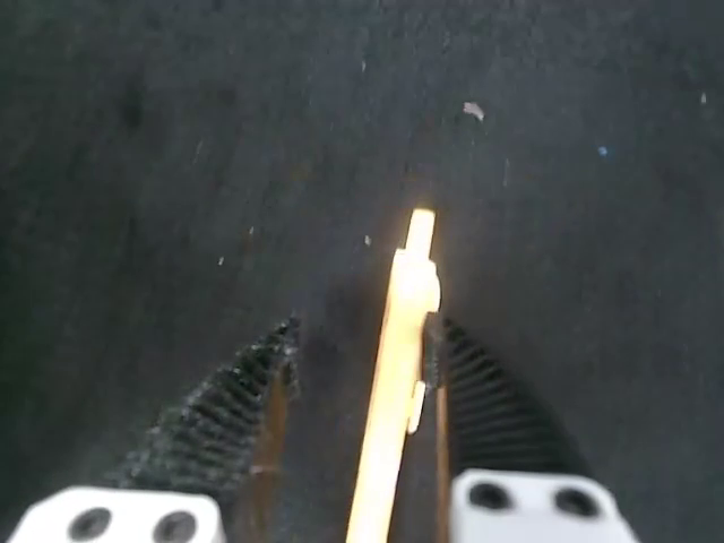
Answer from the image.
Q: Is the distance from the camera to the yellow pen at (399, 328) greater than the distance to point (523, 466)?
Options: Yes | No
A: Yes
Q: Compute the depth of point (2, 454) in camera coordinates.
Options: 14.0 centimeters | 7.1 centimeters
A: 14.0 centimeters
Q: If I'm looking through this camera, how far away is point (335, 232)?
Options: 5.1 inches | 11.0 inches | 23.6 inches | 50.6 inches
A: 5.1 inches
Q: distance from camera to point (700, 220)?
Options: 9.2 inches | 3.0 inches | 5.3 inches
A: 5.3 inches
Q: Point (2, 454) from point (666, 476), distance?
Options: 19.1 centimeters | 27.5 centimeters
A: 19.1 centimeters
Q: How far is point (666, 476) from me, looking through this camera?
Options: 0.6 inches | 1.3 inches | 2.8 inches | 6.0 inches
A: 6.0 inches
